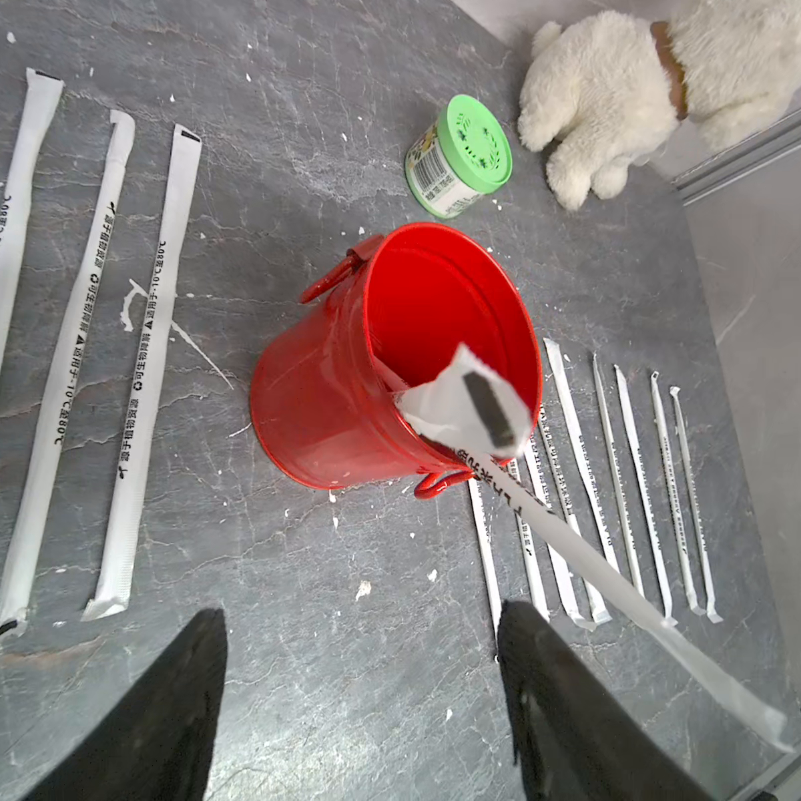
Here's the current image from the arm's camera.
Does a 4cm opening suffice to grasp the green-lidded jar across its width? True or false?
=> false
